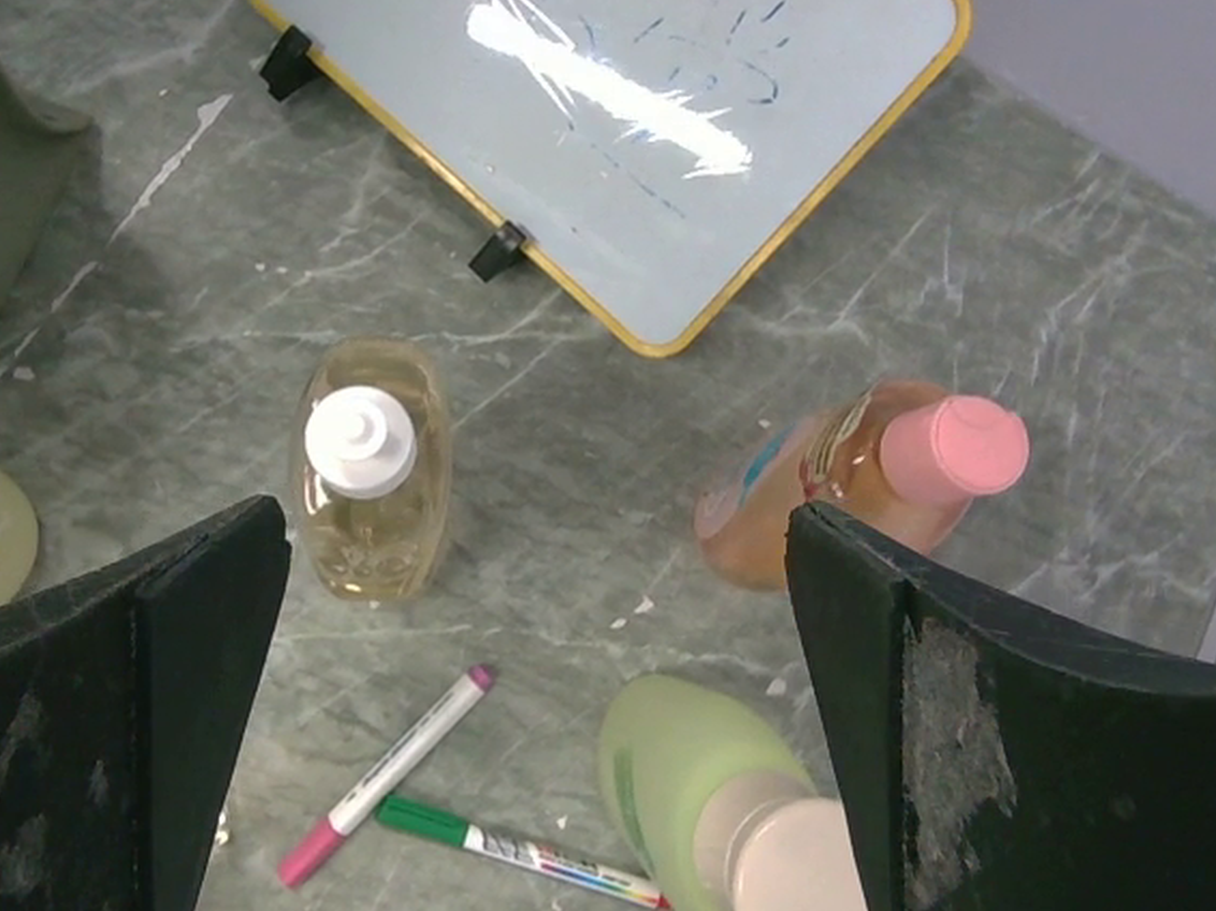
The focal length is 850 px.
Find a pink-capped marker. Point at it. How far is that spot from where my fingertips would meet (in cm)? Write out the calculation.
Where the fingertips would meet: at (550, 506), depth ≈ 14.9 cm
Pink-capped marker: at (415, 744), depth ≈ 38.3 cm
Forward = object depth − fingertip depth = 38.3 − 14.9 = 23.4 cm
Right of the fingertips ≈ -6.6 cm
Down from the fingertips ≈ 13.5 cm
Straight-line distance = √(forward² + right² + down²) = √(23.4² + (-6.6)² + 13.5²) = 27.8 cm
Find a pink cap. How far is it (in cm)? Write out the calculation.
Location: (950, 450)
Edges: (942, 400), (966, 498)
Size in pixels = √((966 − 942)² + (498 − 400)²) = 101 px
Actual size ≈ 2.9 cm
Distance from the camera = focal length × actual size ÷ size in pixels = 850 × 2.9 ÷ 101 = 24.4 cm
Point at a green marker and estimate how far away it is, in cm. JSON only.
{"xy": [396, 813], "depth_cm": 37.4}
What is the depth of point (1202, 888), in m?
0.061
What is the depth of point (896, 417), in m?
0.265
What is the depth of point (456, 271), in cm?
44.3
